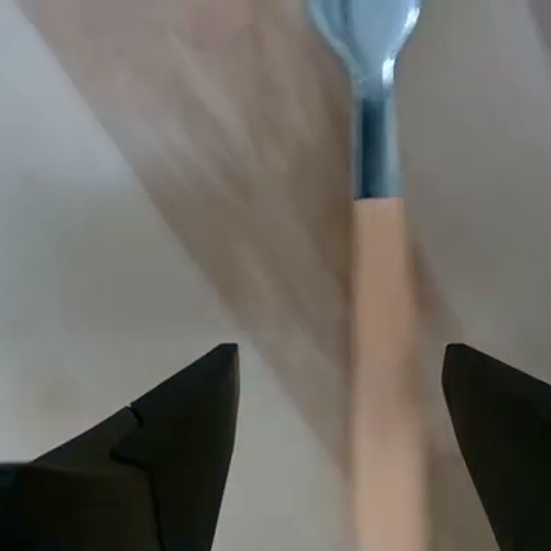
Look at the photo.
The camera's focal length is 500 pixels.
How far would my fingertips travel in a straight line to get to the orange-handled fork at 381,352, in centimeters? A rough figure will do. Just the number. 1
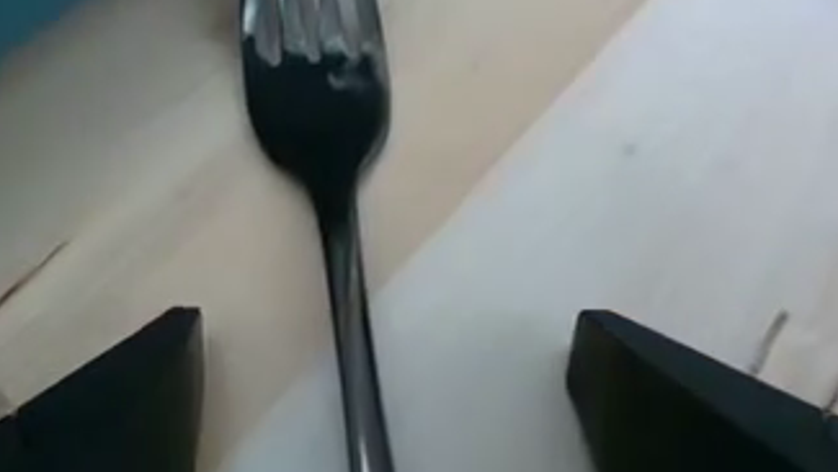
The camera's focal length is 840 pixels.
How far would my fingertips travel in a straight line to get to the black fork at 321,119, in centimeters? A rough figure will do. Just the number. 3
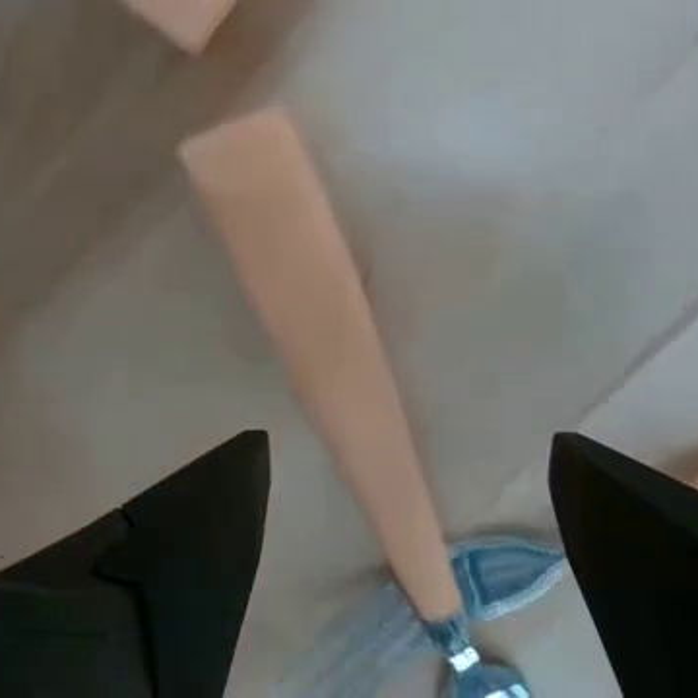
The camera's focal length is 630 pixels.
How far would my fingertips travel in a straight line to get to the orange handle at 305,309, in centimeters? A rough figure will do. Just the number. 3
